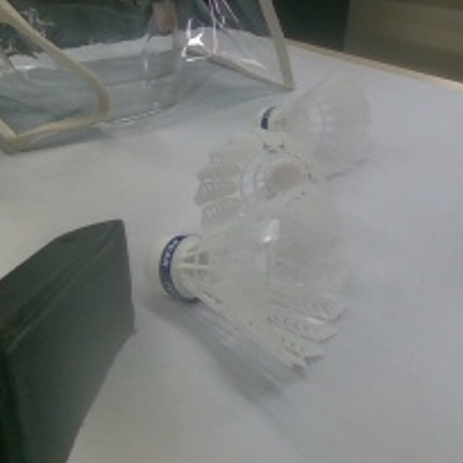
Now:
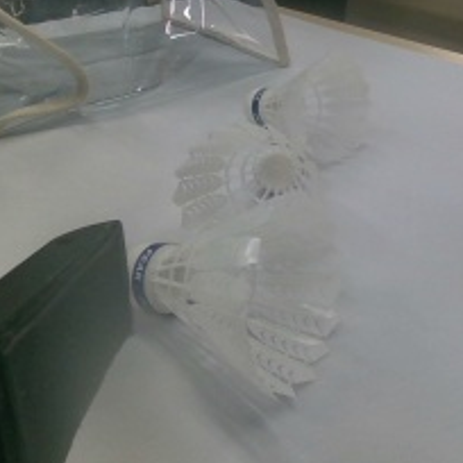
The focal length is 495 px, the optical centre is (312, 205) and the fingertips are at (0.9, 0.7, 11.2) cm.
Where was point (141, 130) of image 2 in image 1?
[158, 145]
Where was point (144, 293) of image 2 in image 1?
[170, 278]
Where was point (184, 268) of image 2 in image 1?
[208, 255]
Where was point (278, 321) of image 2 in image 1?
[289, 305]
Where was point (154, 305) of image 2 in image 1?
[178, 289]
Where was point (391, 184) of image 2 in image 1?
[391, 194]
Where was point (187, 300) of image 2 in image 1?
[211, 279]
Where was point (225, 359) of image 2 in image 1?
[243, 337]
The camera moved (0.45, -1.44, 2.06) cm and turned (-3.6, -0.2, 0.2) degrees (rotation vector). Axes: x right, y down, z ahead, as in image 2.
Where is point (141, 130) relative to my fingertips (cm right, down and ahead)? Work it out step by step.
Match in image 1: (158, 145)
Lens distortion: small
With the camera's turn undone = (158, 145) rotated by (3.6, 0.2, -0.2) degrees = (158, 114)
Parallax in x = 158 - 141 = 17 px
Pixels from centre = 158 - 312 = -154 px
Depth = (focal length * move right - pixels from centre * move ahead) / parallax = (495 * 0.45 - (-154) * 2.06) / 17 = (222.75 - (-317.24)) / 17 = 539.99 / 17 = 31.8 cm
Right of the camera = (x - centre x) * depth / focal length = (141 - 312) * 31.8 / 495 = -11.0 cm
Down from the camera = (y - centre y) * depth / focal length = (130 - 205) * 31.8 / 495 = -4.8 cm
From the fingertips = (right, down, depth) - fingertips = (-11.0, -4.8, 31.8) - (0.9, 0.7, 11.2) = (-11.9, -5.5, 20.6) cm
Between the fingers? no
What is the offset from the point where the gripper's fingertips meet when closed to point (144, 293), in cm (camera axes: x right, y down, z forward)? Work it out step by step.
Match in image 1: (170, 278)
Lens distortion: small
With the camera's turn undone = (170, 278) rotated by (3.6, 0.2, -0.2) degrees = (173, 247)
Parallax in y = 247 - 293 = -46 px
Pixels from centre = 247 - 205 = 42 px
Depth = (focal length * move down - pixels from centre * move ahead) / parallax = (495 * (-1.44) - 42 * 2.06) / (-46) = (-712.8 - 86.52) / (-46) = -799.32 / (-46) = 17.4 cm
Right of the camera = (x - centre x) * depth / focal length = (144 - 312) * 17.4 / 495 = -5.9 cm
Down from the camera = (y - centre y) * depth / focal length = (293 - 205) * 17.4 / 495 = 3.1 cm
From the fingertips = (right, down, depth) - fingertips = (-5.9, 3.1, 17.4) - (0.9, 0.7, 11.2) = (-6.8, 2.4, 6.2) cm
Between the fingers? no
